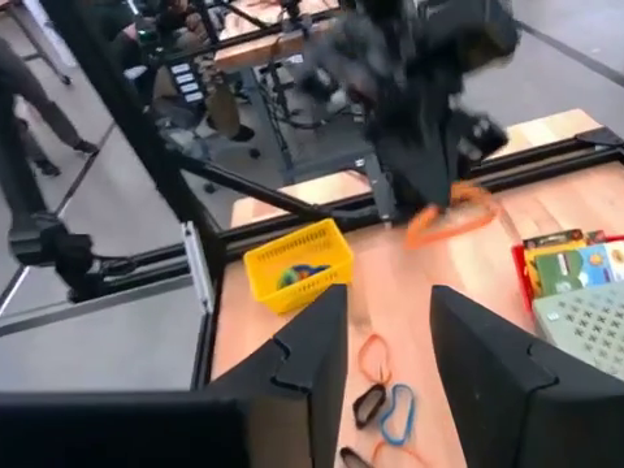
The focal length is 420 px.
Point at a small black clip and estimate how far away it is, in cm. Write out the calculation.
Location: (375, 397)
Opposite edges: (355, 418), (385, 389)
Apparent size = sqrt((385 - 355)^2 + (418 - 389)^2) = 42 px
True size: about 4.8 cm
Distance from the camera = focal length * true size / apparent size = 420 * 4.8 / 42 = 48.0 cm
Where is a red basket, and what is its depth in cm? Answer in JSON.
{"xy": [519, 260], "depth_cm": 54.4}
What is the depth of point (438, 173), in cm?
26.9
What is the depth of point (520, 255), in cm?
54.7
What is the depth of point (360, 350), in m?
0.56
